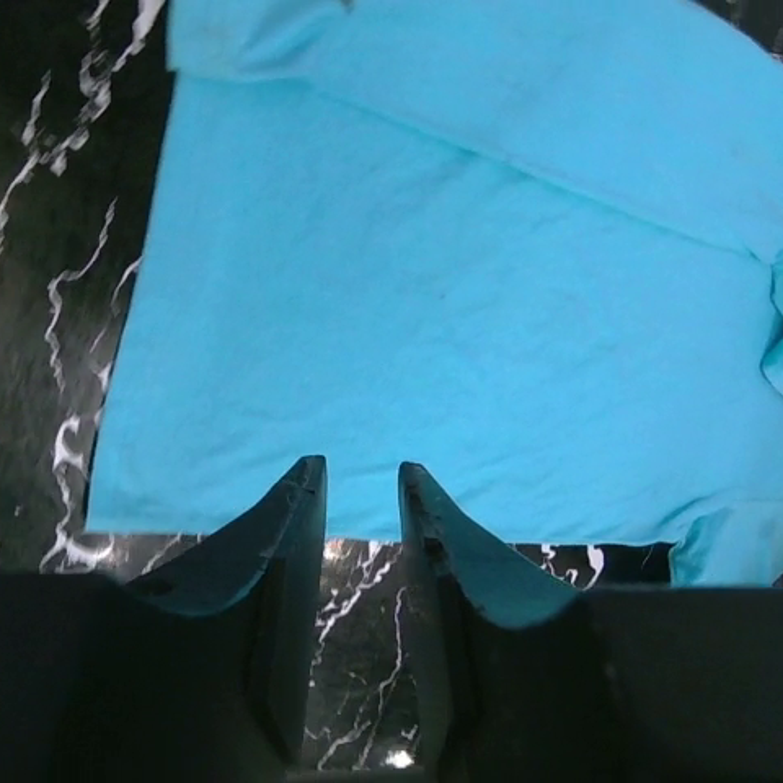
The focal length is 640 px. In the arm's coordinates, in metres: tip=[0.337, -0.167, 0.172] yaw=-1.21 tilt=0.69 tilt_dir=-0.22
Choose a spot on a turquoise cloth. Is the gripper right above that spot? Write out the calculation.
Turquoise cloth: at (547, 252)
Spot straight below the gripper: (218, 342)
Error right in the picture ≈ 0.177 m
Error up in the picture ≈ 0.037 m
Picture right, in the arm's axes = (cos(yaw), sin(yaw)) = (cos(-1.21), sin(-1.21)) = (0.353, -0.936)
Picture up, in the arm's axes = (-sin(yaw), cos(yaw)) = (0.936, 0.353)
Move = error right × picture right + error up × picture up = 0.177 × (0.353, -0.936) + 0.037 × (0.936, 0.353) = (0.097, -0.153) m
Target = tip + move = (0.337, -0.167) + (0.097, -0.153) = (0.434, -0.320) m
Distance to move = √(0.097² + (-0.153)²) = 0.181 m
Lined up (within 0.02 m)? 0.181 ≥ 0.02, so no
